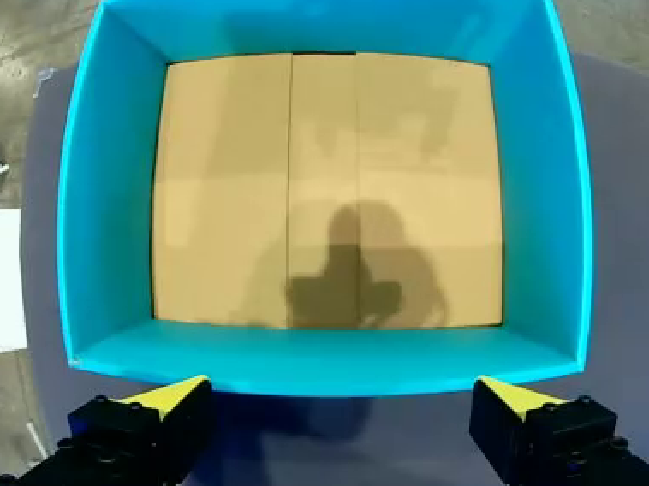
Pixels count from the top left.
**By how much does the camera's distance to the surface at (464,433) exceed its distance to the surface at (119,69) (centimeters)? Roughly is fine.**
7 centimetres.

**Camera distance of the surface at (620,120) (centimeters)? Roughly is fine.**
33 centimetres.

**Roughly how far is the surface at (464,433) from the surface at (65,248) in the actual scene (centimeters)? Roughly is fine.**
41 centimetres.

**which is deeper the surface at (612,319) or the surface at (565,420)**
The surface at (612,319).

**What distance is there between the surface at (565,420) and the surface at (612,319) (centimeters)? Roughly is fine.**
40 centimetres.

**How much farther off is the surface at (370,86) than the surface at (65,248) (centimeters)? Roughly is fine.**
12 centimetres.

